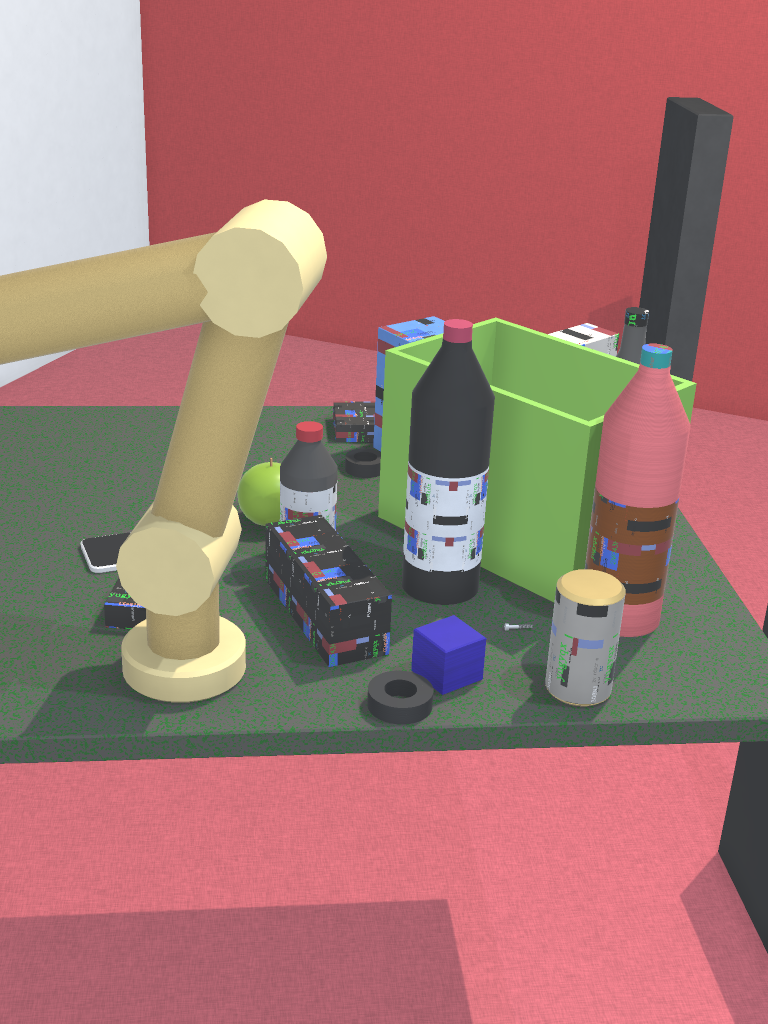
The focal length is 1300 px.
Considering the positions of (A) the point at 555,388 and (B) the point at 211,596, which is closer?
(B) the point at 211,596

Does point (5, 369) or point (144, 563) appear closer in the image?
point (144, 563)

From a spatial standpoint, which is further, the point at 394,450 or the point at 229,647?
the point at 394,450

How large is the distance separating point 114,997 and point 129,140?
11.552 feet

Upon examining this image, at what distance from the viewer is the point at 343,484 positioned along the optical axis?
67.42 inches

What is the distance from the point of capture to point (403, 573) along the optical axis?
146.6cm

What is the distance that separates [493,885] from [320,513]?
1133 millimetres

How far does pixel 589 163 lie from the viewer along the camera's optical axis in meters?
4.309

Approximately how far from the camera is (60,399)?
4335 mm

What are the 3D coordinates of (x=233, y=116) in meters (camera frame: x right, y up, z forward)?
(-0.548, 1.441, 4.738)

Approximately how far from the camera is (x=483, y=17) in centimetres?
425.2

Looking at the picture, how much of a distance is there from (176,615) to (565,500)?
1.459 feet

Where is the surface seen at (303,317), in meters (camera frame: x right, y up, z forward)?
(-0.307, 0.742, 4.960)

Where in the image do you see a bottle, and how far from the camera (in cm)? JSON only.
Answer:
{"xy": [448, 473], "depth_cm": 137.2}

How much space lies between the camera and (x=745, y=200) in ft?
13.666

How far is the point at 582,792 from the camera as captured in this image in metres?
2.596

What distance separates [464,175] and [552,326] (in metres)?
0.606

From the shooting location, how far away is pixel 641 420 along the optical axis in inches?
51.11
